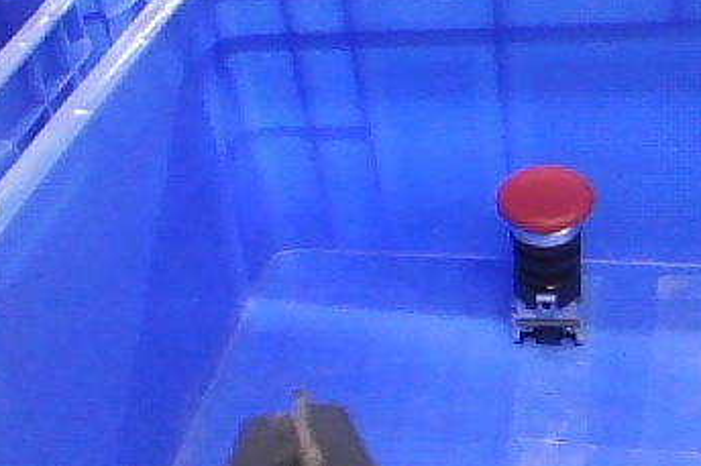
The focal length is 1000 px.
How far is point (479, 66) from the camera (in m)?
0.44
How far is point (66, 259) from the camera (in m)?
0.36
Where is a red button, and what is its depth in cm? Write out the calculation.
Location: (545, 200)
Edge pixels: (498, 200), (596, 200)
Apparent span = 596 - 498 = 98 px
Real span ≈ 3.9 cm
Depth = focal length × real span / apparent span = 1000 × 3.9 / 98 = 39.8 cm
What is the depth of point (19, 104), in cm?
42.9
